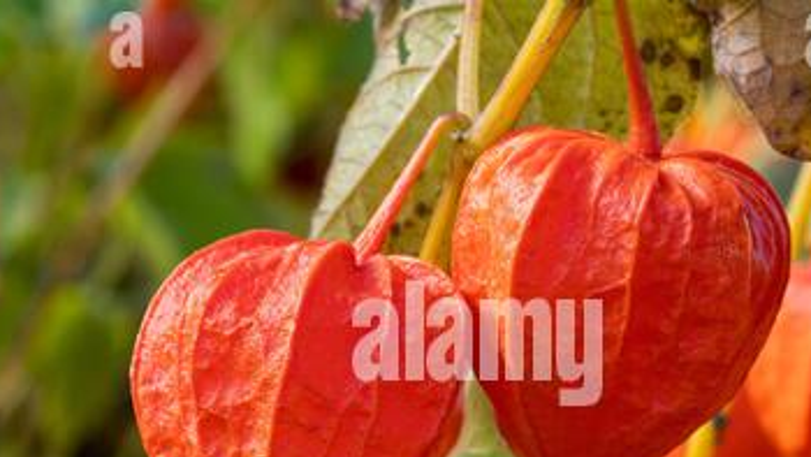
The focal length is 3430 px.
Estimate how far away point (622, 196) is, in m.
0.411
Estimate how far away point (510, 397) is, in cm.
41.5
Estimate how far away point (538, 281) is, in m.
0.406
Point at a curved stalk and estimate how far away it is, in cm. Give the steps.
Pixel: (404, 186)
Opposite edges: (360, 258), (450, 114)
Size in pixels = √((450 - 360)² + (258 - 114)²) = 170 px
Physical size ≈ 2.1 cm
Distance = focal length · physical size / size in pixels = 3430 · 2.1 / 170 = 42.4 cm
